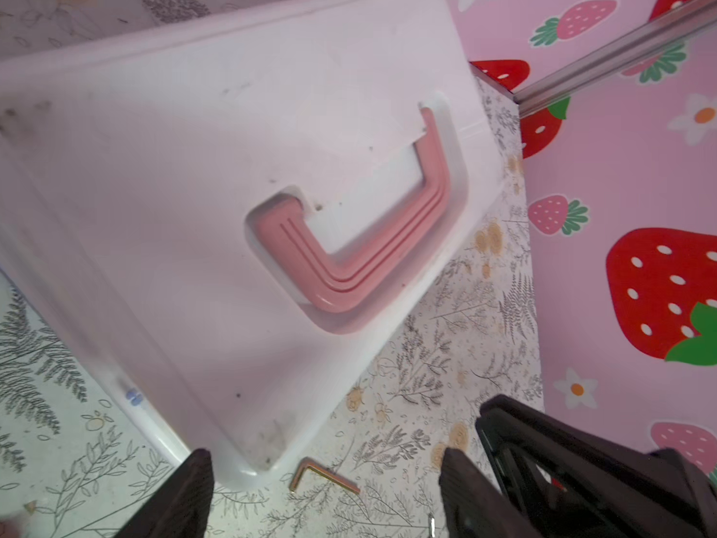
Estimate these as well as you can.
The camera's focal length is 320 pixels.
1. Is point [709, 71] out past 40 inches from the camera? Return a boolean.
false
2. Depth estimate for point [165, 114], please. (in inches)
The camera is 3.9 inches from point [165, 114].
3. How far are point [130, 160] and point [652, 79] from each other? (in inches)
27.4 inches or so.
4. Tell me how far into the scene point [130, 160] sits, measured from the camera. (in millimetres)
Looks like 93 millimetres.
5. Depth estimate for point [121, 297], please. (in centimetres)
Roughly 8.9 centimetres from the viewpoint.
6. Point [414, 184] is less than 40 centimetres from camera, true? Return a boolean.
true
